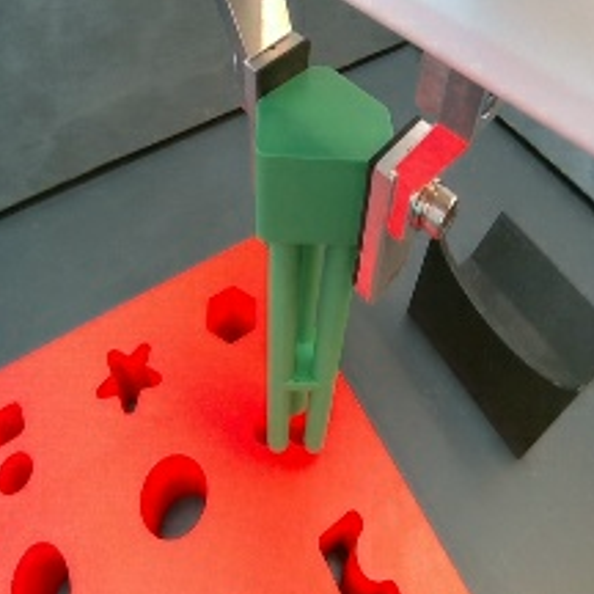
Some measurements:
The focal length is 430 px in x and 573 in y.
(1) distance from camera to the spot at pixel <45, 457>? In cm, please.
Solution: Looks like 23.3 cm.
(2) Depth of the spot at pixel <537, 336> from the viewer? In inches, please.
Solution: Somewhere near 13.5 in.
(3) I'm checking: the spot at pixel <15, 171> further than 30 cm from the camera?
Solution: Yes.
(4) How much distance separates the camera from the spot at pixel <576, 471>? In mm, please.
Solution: Close to 298 mm.
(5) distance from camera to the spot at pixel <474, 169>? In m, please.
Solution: The depth is 0.452 m.
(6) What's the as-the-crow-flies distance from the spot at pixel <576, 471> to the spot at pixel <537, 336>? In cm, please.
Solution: Just about 8.2 cm.
